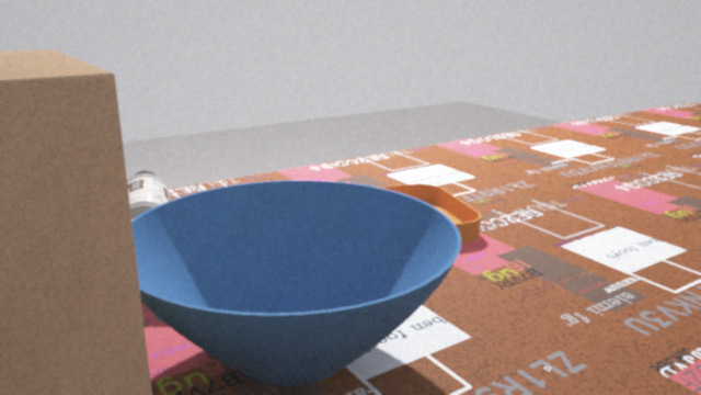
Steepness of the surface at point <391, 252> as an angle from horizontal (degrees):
53 deg
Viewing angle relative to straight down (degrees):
71 deg
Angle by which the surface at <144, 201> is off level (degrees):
5 deg
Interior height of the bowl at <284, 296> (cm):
8.7 cm
